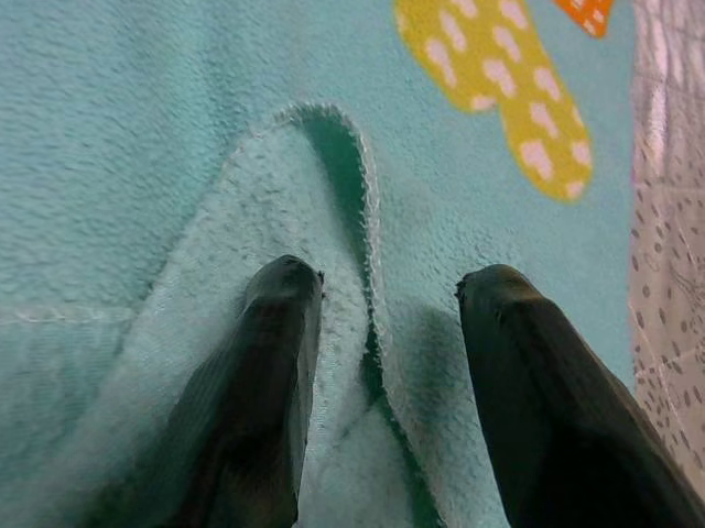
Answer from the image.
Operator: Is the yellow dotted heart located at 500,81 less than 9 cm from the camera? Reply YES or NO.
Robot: NO
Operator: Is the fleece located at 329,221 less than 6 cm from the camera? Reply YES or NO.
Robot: NO
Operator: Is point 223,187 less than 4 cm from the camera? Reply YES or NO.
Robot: NO
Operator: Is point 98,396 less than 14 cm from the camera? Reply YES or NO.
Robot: YES
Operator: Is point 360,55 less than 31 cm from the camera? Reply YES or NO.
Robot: YES
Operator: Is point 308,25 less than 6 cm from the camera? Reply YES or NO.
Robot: NO
